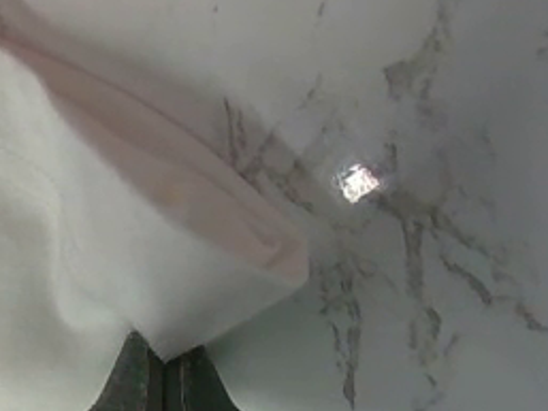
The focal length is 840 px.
Operator: What's the camera's distance to point (x=259, y=22)? Tell me briefly.
Robot: Depth: 12.8 cm.
Operator: What is the direct line distance between point (x=90, y=216) and point (x=293, y=28)? Tell me briefly.
Robot: 4.7 cm
Operator: How far away does point (x=256, y=188) sit from the point where this was shot? Tell me briefly.
Robot: About 13.6 cm from the camera.
